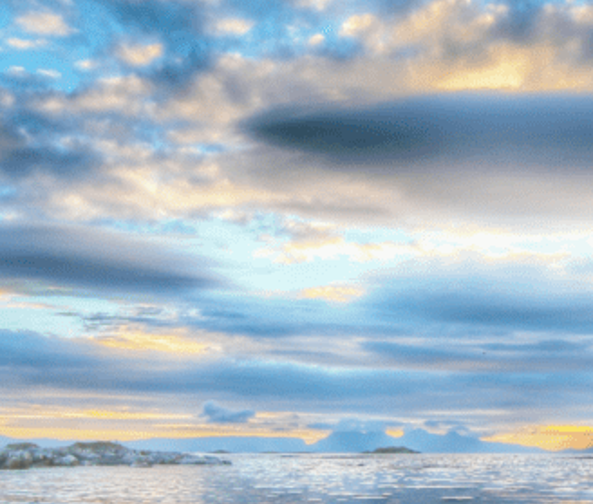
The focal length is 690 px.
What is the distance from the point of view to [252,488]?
4669 cm

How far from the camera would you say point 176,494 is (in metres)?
40.6

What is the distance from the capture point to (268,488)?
4649cm

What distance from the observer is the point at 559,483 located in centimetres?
4741

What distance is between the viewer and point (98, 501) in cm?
3512

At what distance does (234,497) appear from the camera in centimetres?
3737

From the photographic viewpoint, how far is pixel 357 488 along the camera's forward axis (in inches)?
1766
